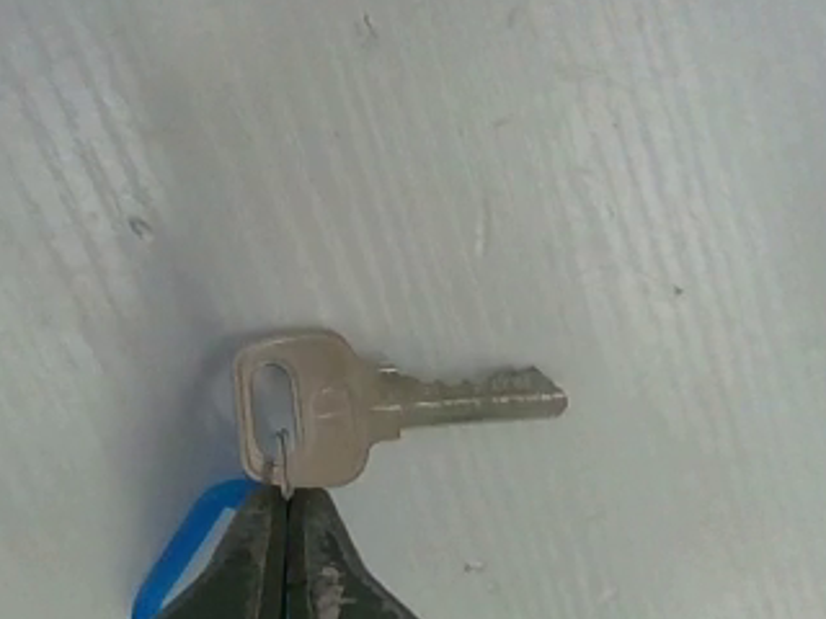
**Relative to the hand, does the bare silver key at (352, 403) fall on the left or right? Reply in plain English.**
The bare silver key at (352, 403) is positioned to the gripper's right.

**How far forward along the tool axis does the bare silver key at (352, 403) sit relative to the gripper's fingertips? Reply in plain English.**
For the fingertips to be even with the bare silver key at (352, 403), the arm must advance 17 mm.

